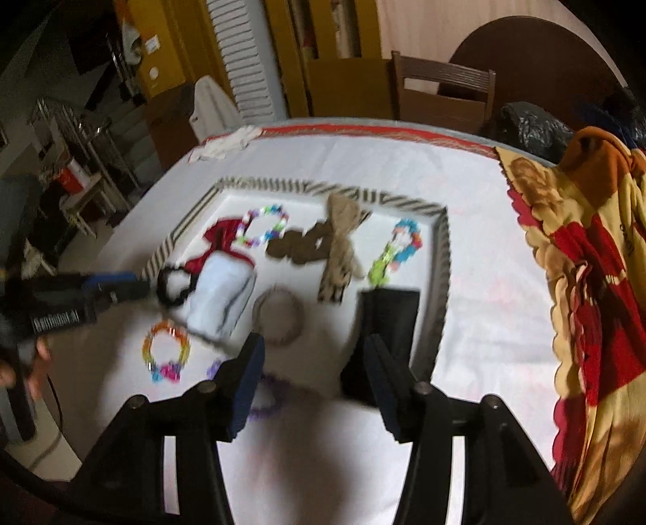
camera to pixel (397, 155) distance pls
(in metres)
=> 0.387 metres
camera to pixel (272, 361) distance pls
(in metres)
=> 0.215 metres
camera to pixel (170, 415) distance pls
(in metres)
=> 0.063 metres
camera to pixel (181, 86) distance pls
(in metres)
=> 0.746 metres
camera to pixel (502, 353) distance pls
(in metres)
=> 0.180 metres
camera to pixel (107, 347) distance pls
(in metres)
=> 0.244 metres
